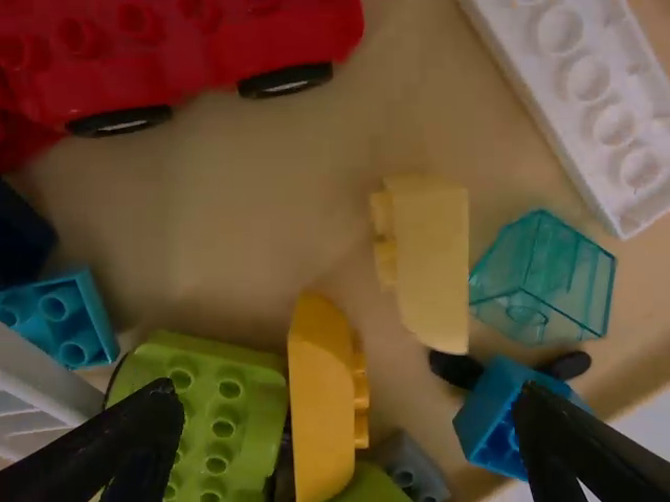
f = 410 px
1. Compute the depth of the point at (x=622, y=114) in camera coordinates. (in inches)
4.7
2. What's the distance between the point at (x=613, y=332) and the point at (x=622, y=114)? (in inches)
3.1
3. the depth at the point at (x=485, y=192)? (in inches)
5.3
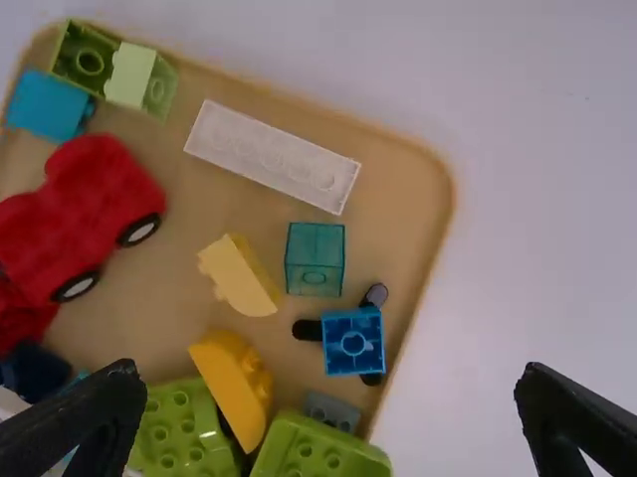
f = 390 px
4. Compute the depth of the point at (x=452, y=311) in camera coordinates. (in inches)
9.1
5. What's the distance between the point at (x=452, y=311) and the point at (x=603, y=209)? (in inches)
4.2
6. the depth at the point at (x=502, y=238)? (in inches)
9.0
